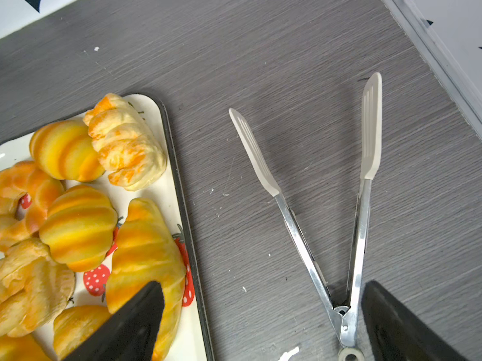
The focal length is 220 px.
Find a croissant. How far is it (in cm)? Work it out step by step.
Location: (133, 157)
Endpoints: (97, 103), (148, 185)
Size in pixels = √((148 − 97)² + (185 − 103)²) = 97 px
Actual size ≈ 10.9 cm
Depth = focal length × actual size / size in pixels = 220 × 10.9 / 97 = 24.7 cm
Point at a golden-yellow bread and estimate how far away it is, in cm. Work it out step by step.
Location: (146, 258)
Endpoints: (110, 272), (184, 285)
Size in pixels = √((184 − 110)² + (285 − 272)²) = 75 px
Actual size ≈ 7.2 cm
Depth = focal length × actual size / size in pixels = 220 × 7.2 / 75 = 21.1 cm
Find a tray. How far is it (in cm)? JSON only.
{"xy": [193, 343], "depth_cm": 22.9}
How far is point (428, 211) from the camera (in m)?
0.235
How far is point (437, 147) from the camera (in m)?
0.247
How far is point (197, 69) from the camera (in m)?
0.309
